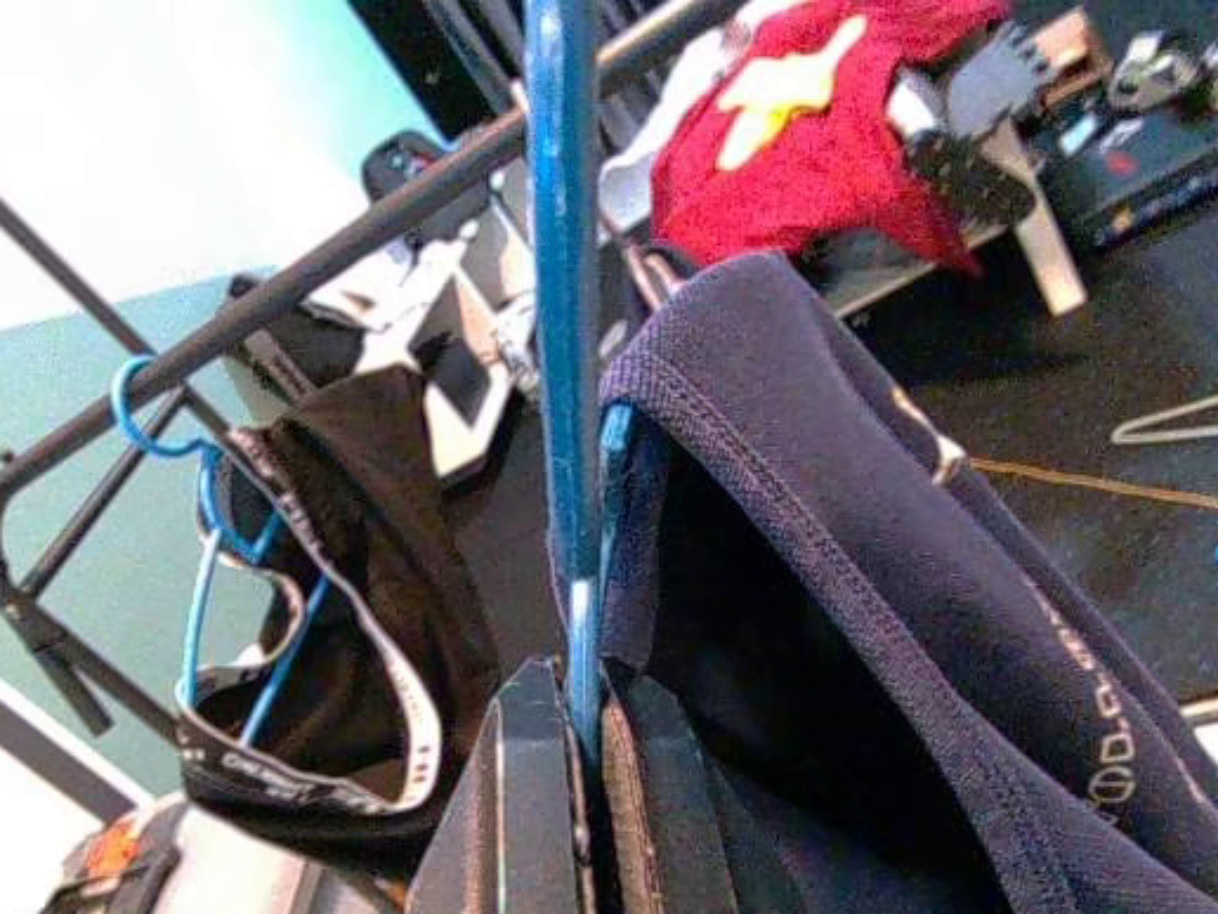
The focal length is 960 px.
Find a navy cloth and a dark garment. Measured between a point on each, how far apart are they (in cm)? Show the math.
Navy cloth: pixel (1013, 844), depth ≈ 10.4 cm
Dark garment: pixel (348, 773), depth ≈ 58.5 cm
Difference across the image ≈ 17.8 cm
Depth difference = 58.5 - 10.4 = 48.1 cm
Total distance = √(difference across the image² + depth difference²) = √(17.8² + 48.1²) = 51.3 cm
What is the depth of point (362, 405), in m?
0.648
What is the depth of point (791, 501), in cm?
11.0
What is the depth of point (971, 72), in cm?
135.6
